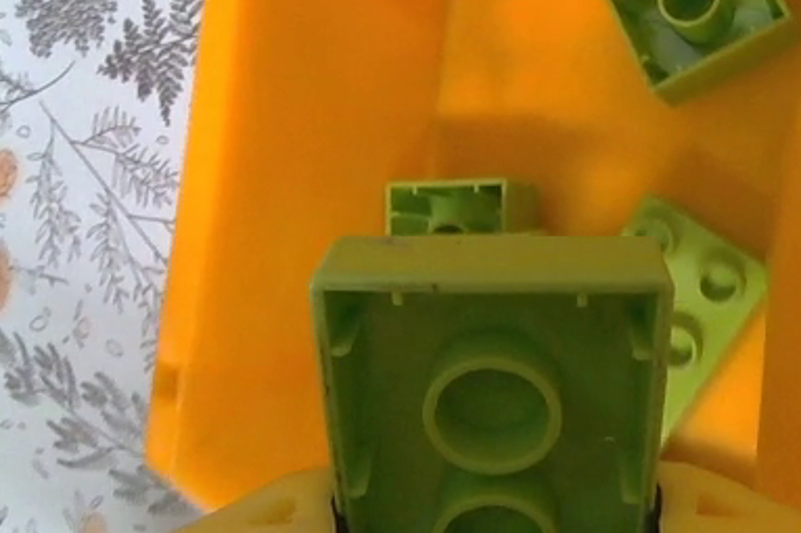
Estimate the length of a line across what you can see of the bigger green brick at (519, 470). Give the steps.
Real size ≈ 3.1 cm
Opposite edges: (335, 470), (653, 470)
Size in the image = 653 - 335 = 318 px
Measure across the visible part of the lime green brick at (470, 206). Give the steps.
Real size ≈ 3.6 cm
Opposite edges: (388, 208), (536, 205)
Size in the image = √((536 - 388)² + (208 - 205)²) = 148 px
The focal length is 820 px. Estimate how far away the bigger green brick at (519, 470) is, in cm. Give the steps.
Depth = focal length · real size / size in the image = 820 · 3.1 / 318 = 8.0 cm
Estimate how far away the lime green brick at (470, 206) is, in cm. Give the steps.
Depth = focal length · real size / size in the image = 820 · 3.6 / 148 = 19.9 cm
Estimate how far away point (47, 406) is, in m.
0.28
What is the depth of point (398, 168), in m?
0.20
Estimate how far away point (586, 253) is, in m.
0.08
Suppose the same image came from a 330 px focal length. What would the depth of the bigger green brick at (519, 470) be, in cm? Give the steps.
Depth = focal length · real size / size in the image = 330 · 3.1 / 318 = 3.2 cm
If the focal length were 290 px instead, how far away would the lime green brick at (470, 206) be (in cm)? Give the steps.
Depth = focal length · real size / size in the image = 290 · 3.6 / 148 = 7.1 cm
